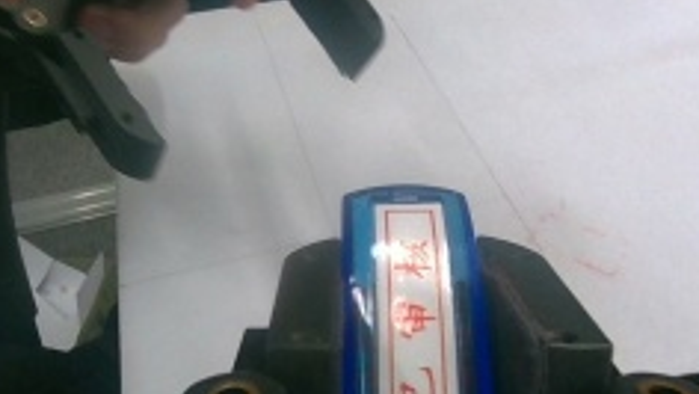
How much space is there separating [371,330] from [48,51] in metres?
0.148

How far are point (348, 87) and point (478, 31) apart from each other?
10.5 cm

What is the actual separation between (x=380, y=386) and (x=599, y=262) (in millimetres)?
242

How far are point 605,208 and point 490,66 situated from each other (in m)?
0.137

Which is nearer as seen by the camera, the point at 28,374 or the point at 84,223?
the point at 28,374

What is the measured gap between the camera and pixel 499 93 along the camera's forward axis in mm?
399

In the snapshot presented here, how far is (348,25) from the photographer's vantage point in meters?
0.239

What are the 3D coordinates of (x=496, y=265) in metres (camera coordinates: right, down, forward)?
(0.022, 0.010, 0.094)

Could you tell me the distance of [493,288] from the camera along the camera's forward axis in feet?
0.295

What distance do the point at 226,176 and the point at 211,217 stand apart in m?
0.032

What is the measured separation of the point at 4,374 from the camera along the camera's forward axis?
1.109 ft

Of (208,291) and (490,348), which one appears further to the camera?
(208,291)

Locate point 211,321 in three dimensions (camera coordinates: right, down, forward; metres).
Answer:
(-0.062, 0.057, 0.287)

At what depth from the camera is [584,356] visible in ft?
0.239

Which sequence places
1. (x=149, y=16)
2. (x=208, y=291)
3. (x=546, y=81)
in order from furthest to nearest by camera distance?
(x=546, y=81), (x=208, y=291), (x=149, y=16)

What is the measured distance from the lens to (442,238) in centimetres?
9.5

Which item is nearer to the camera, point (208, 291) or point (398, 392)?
point (398, 392)

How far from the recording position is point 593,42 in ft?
1.412

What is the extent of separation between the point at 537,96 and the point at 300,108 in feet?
0.471

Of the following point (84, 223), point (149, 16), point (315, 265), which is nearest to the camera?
point (315, 265)

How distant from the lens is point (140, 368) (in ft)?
0.889

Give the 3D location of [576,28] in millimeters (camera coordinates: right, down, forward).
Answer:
(153, -113, 445)

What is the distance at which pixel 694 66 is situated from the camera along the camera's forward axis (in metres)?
0.406
